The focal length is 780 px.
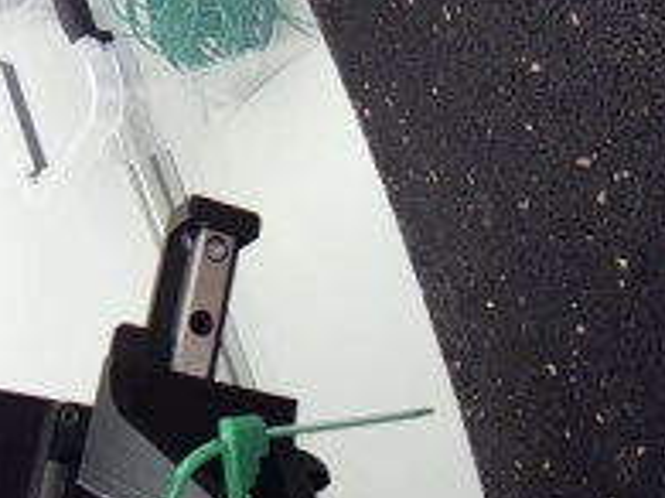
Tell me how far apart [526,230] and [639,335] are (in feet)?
0.271

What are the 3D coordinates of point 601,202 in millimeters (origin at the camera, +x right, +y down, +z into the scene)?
(128, -23, 353)

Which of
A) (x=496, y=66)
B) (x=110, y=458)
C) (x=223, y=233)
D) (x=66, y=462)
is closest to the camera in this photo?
(x=110, y=458)

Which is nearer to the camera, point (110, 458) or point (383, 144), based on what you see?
point (110, 458)

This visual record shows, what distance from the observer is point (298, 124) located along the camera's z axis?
0.571m

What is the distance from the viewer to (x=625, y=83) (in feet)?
1.053

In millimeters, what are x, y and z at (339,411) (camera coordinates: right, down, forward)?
(8, 138, 658)

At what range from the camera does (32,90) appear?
0.781 meters

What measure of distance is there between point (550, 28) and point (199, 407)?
0.259 metres

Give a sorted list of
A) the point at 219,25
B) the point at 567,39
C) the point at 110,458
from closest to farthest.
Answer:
the point at 110,458 → the point at 567,39 → the point at 219,25

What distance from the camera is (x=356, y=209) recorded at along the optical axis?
547 millimetres

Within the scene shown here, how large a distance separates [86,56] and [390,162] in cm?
19.3

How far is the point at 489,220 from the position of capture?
421 mm

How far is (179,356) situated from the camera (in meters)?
0.191

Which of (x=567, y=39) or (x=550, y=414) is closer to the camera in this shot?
(x=567, y=39)

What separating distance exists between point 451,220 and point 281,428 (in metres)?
0.296

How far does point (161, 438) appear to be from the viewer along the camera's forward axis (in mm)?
152

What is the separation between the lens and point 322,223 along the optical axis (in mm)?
593

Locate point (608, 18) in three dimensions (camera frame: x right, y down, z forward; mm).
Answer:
(124, -101, 316)

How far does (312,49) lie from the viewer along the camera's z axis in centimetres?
52.6

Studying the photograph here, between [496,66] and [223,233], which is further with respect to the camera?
[496,66]

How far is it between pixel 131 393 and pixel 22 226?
2.128 feet

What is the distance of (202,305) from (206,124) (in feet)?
1.729
